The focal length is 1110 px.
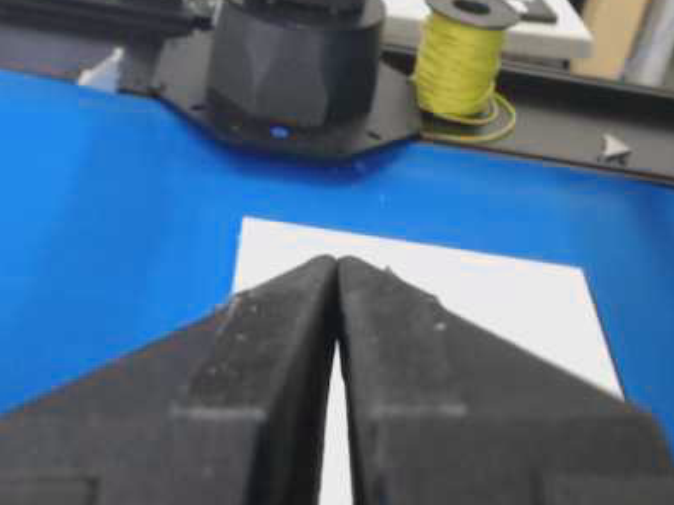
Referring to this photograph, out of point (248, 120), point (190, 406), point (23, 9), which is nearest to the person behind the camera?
point (190, 406)

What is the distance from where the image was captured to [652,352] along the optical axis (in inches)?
25.52

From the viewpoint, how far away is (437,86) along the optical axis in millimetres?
862

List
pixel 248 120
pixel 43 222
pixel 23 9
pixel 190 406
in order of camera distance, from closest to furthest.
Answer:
pixel 190 406, pixel 43 222, pixel 248 120, pixel 23 9

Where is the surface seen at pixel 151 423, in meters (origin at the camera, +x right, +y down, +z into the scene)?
(-0.014, 0.013, 0.081)

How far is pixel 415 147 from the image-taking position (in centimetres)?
82.1

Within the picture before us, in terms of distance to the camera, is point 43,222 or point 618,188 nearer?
point 43,222

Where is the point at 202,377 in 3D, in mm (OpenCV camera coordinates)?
(-11, 10, 93)

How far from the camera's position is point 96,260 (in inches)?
24.95

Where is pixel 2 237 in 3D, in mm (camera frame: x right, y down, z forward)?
(-191, -8, 636)

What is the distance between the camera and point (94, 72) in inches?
32.60

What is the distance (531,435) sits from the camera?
0.263 ft

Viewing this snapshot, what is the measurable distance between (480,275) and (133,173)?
0.233 metres

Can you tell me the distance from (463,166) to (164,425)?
740 mm

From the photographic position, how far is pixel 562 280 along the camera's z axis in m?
0.696

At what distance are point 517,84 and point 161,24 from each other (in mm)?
306

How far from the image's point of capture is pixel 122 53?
2.836 feet

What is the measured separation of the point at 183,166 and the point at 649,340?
319mm

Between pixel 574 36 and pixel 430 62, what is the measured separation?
332mm

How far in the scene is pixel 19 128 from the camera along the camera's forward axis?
2.447 ft

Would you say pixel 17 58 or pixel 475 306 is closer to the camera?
pixel 475 306

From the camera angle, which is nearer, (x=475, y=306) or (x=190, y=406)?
(x=190, y=406)

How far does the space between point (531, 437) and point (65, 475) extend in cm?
3.3
